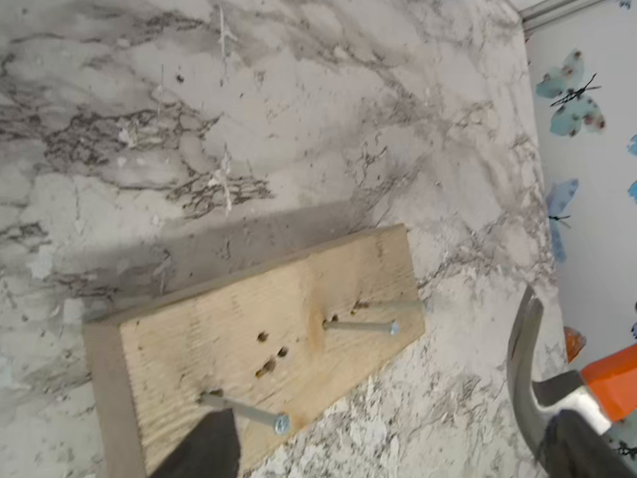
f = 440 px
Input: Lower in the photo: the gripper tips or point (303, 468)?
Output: Point (303, 468).
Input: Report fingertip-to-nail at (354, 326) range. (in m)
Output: 0.155m.
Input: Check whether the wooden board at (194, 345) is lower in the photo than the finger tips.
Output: No.
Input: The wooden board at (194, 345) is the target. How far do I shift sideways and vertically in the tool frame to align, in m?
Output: Left 0.083m, then down 0.059m.
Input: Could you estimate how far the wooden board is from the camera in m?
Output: 0.192m.
